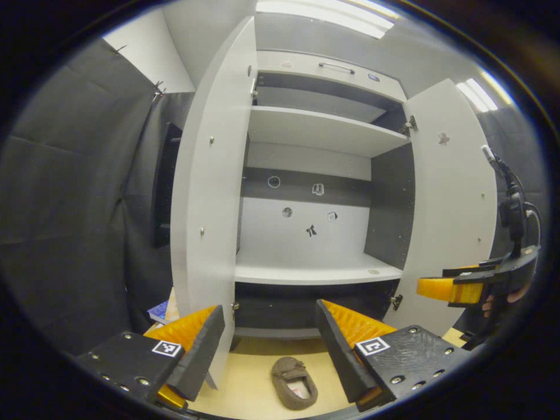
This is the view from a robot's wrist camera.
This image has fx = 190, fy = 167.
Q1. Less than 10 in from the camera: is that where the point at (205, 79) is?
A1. Yes.

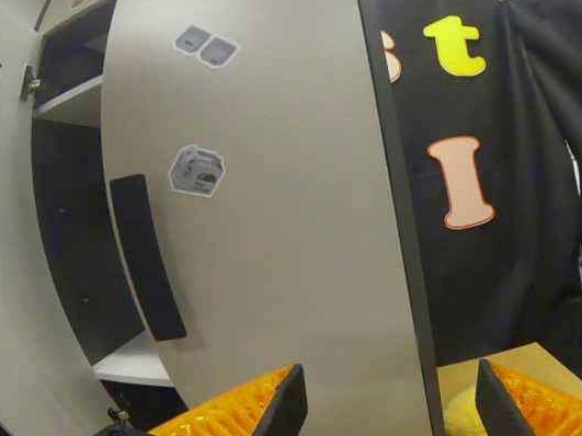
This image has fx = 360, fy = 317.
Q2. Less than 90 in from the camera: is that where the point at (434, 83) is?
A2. Yes.

